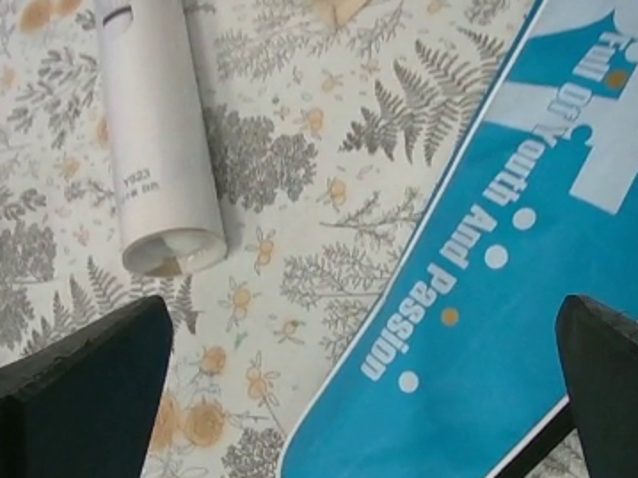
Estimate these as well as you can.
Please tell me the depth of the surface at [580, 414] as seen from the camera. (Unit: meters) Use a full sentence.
The surface at [580, 414] sits 0.134 meters from the camera.
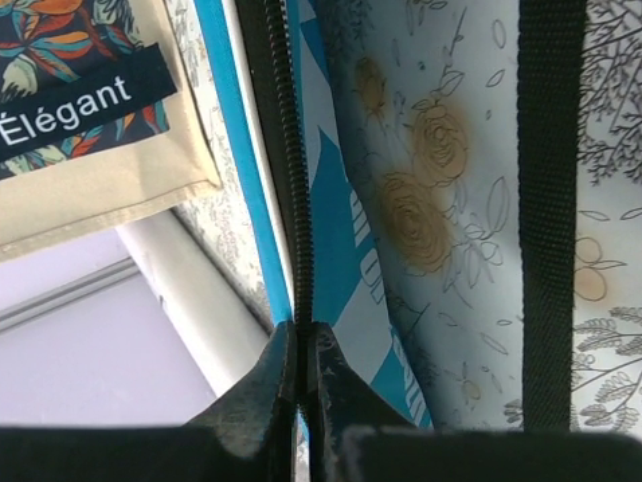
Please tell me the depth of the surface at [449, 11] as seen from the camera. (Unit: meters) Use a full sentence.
The surface at [449, 11] sits 0.159 meters from the camera.
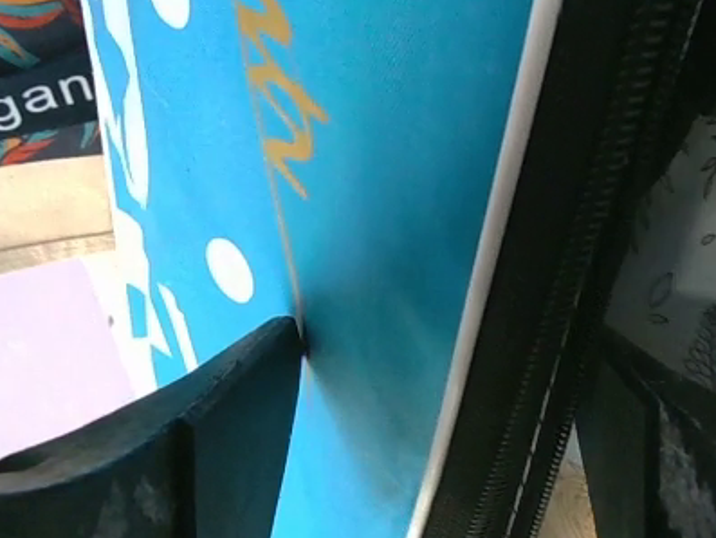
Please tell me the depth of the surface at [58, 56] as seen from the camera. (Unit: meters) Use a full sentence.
The surface at [58, 56] sits 0.292 meters from the camera.
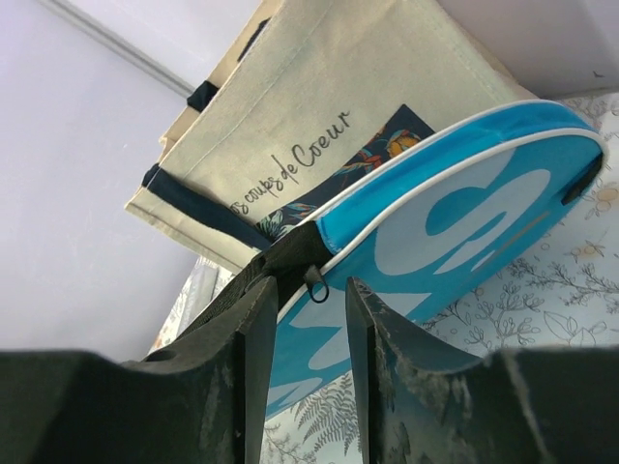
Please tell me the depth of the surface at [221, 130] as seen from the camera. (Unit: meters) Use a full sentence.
The surface at [221, 130] sits 0.269 meters from the camera.
